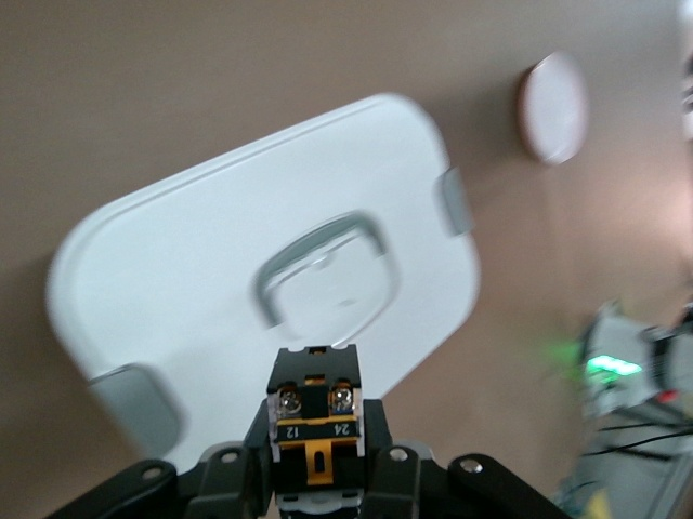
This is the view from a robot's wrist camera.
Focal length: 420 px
1. Report the depth value at the orange switch @ <312, 424>. Reply in plain English.
Its depth is about 12.5 centimetres.
2. Report the depth value at point <29, 97>. Reply in plain English.
Its depth is about 34.0 centimetres.
3. Report the depth value at point <469, 202>. Reply in plain English.
Its depth is about 61.5 centimetres.
4. Report the depth value at point <356, 72>. Reply in plain English.
Its depth is about 52.2 centimetres.
5. Report the depth value at point <255, 102>. Reply in plain English.
Its depth is about 45.0 centimetres.
6. Report the depth value at point <37, 239>. Reply in plain English.
Its depth is about 34.9 centimetres.
7. What's farther from the viewpoint: point <218, 140> or point <15, 242>? Reply in plain English.
point <218, 140>
